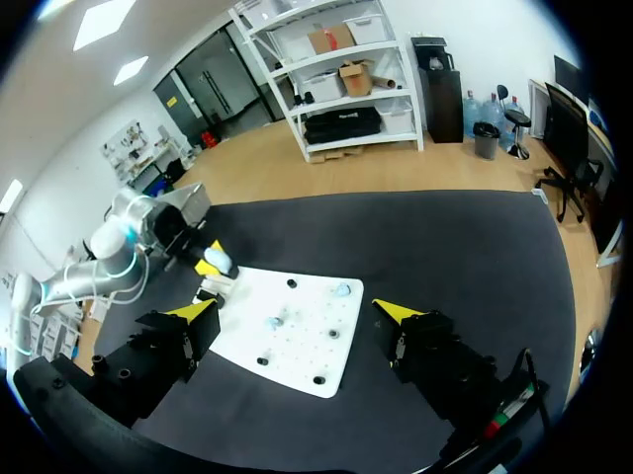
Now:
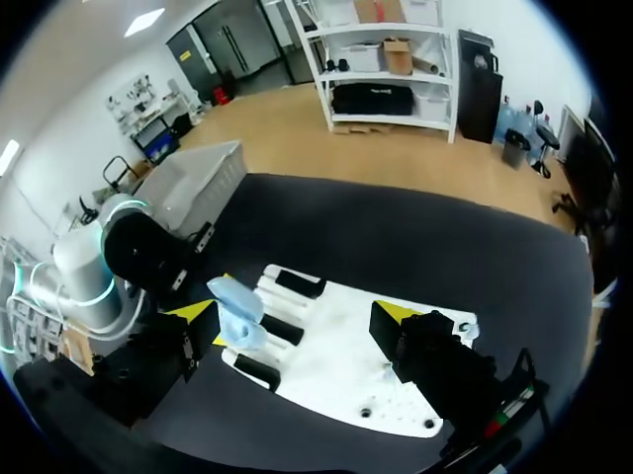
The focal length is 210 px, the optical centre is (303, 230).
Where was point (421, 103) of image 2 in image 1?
[386, 119]
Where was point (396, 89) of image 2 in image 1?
[362, 111]
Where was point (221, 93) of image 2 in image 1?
[208, 136]
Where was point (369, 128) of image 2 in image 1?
[342, 153]
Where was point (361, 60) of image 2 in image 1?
[323, 90]
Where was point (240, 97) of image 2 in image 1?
[227, 138]
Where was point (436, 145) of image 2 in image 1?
[408, 156]
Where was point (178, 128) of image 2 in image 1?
[171, 174]
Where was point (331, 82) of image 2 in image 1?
[303, 115]
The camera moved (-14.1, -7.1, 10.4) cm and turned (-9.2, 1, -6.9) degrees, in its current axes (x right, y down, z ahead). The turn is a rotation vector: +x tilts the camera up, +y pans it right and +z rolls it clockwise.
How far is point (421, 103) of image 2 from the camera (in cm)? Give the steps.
Same point in image 1: (386, 119)
Lens distortion: too large to triangulate
Depth ≈ 125.5 cm
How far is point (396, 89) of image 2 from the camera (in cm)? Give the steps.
Same point in image 1: (362, 111)
Lens distortion: too large to triangulate
Depth ≈ 137.6 cm
